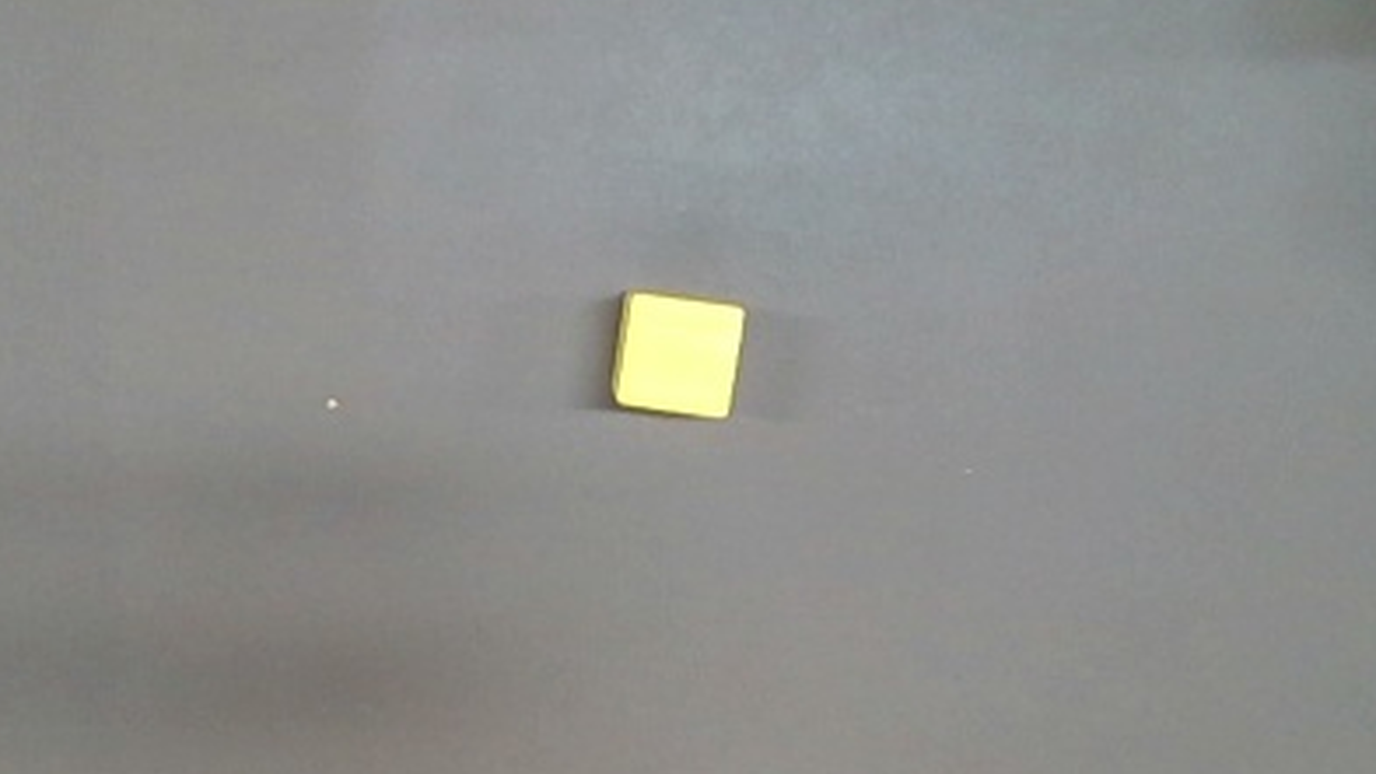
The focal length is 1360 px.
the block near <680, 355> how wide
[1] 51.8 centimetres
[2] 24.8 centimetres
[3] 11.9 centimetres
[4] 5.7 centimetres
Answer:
[4]
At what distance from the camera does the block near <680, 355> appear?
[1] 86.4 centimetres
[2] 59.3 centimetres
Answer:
[2]
